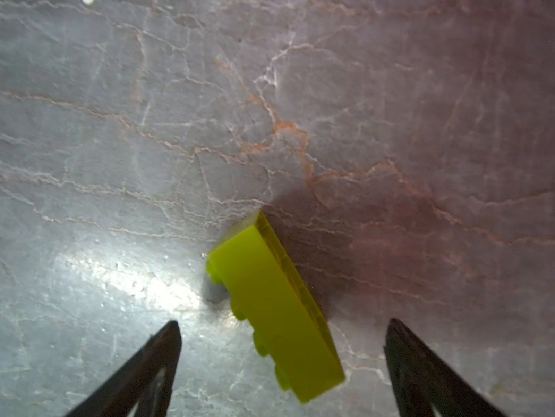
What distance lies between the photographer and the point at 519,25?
98 millimetres

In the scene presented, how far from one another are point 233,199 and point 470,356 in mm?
141

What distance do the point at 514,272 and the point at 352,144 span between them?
100 millimetres

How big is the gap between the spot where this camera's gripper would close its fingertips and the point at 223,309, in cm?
3.2

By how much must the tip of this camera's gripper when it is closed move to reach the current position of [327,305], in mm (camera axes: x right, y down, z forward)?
(25, -4, 20)

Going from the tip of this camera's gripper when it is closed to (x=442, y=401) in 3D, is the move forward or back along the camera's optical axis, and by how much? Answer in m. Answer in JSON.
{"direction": "back", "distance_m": 0.033}

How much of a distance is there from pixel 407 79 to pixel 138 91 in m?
0.117

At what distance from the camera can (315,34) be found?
98 millimetres

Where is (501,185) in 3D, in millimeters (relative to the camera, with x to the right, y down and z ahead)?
(105, -10, 108)

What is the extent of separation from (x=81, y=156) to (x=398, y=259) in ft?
0.499

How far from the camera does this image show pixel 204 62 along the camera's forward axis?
0.324 feet

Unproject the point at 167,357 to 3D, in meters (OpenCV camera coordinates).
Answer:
(-0.040, 0.051, 0.087)

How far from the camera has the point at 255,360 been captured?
0.392 ft

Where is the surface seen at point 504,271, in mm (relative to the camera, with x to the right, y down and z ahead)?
(111, 29, 114)

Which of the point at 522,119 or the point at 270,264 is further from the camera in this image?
the point at 522,119

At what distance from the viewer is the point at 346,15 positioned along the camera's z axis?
0.317 ft

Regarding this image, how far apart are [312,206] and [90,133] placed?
103 millimetres

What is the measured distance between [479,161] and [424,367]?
0.089 metres

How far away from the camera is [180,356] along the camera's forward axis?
4.66 inches

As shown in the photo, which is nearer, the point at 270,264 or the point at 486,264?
the point at 270,264

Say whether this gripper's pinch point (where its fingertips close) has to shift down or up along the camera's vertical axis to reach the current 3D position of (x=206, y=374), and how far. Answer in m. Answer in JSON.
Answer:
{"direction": "down", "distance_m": 0.030}

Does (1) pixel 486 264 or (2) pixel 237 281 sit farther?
(1) pixel 486 264

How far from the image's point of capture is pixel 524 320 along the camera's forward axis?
0.118 metres

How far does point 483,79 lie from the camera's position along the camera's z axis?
0.332 ft

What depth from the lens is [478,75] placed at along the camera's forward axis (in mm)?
101
